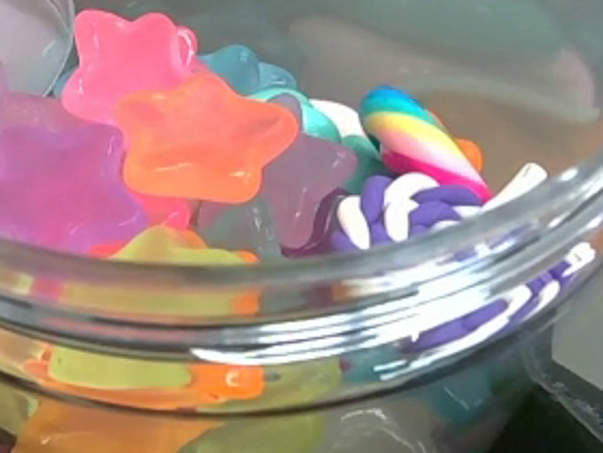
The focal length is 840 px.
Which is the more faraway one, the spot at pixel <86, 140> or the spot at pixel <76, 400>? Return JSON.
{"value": "spot at pixel <86, 140>"}
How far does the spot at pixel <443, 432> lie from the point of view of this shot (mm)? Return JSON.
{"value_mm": 96}
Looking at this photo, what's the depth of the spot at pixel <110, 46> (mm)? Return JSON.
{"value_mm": 114}
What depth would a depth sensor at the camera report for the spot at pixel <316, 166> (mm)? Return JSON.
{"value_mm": 105}
